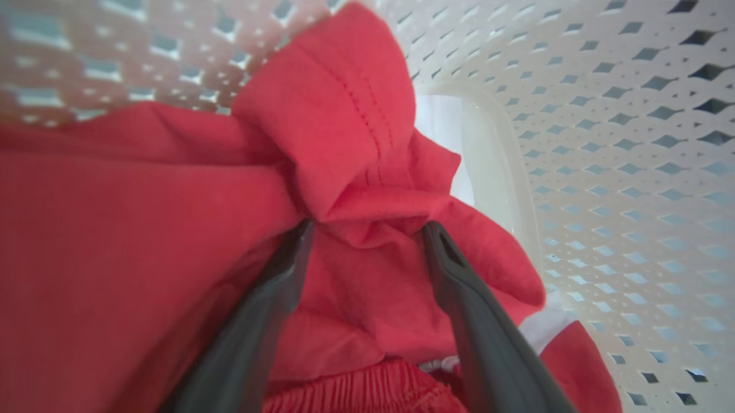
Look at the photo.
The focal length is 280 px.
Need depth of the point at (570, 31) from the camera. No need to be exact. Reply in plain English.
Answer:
Looks like 12 cm.
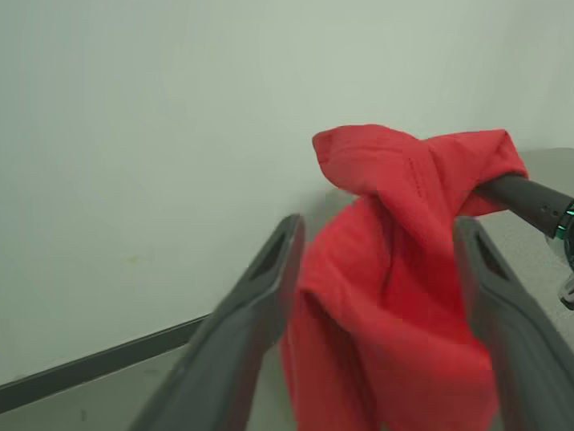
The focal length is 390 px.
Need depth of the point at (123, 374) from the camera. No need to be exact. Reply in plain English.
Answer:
Looks like 69 cm.
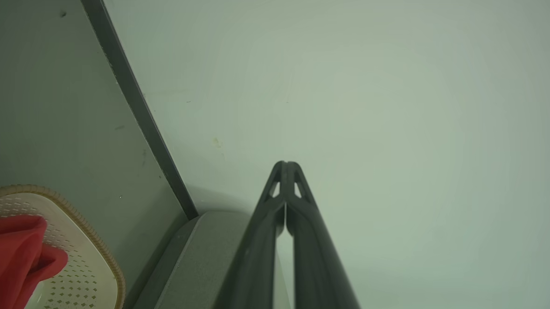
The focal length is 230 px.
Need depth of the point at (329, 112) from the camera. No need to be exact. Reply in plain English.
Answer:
Looks like 57 cm.
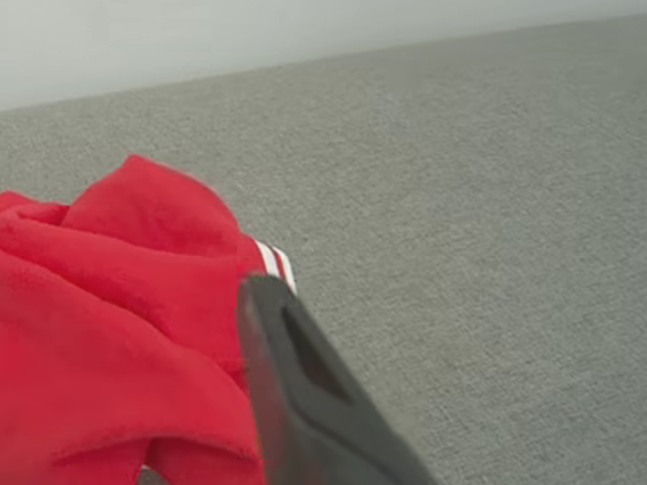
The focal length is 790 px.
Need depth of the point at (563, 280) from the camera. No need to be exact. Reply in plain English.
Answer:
Looks like 40 cm.
